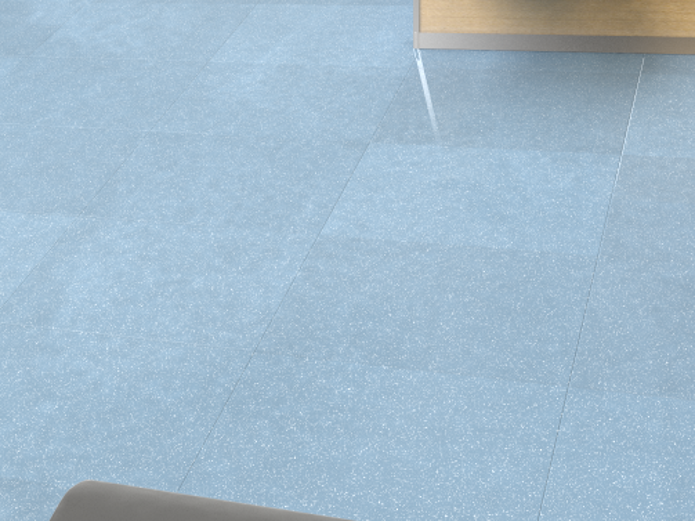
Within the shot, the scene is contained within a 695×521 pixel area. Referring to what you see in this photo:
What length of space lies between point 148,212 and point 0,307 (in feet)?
1.71

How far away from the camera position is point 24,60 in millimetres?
4479

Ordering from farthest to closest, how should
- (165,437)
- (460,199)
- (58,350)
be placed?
(460,199)
(58,350)
(165,437)

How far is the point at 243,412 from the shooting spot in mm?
2751

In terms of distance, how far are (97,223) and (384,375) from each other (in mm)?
1112

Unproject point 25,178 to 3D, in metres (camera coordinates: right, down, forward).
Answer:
(-0.99, -0.25, 3.74)

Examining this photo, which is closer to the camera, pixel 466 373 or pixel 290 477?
pixel 290 477

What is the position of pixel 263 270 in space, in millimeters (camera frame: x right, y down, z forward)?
(-220, 24, 3191)

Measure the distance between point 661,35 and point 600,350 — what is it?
4.95 feet

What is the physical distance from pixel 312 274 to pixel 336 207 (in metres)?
0.31

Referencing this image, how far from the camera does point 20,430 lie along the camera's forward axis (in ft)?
9.16

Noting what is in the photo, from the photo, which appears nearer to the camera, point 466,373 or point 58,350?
point 466,373

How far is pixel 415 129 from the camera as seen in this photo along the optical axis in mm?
3702

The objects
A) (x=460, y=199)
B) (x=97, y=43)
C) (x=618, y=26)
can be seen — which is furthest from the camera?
(x=97, y=43)

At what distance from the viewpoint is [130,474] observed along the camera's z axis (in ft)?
8.64

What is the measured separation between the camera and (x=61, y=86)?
4255mm

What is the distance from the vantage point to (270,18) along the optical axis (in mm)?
4515

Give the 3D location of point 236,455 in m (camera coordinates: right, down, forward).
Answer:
(-0.24, 0.42, 2.64)

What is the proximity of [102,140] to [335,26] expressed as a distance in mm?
1000

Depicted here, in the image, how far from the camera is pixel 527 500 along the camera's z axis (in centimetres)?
244

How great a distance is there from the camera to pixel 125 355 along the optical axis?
9.74 ft

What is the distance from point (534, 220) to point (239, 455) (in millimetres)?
1066
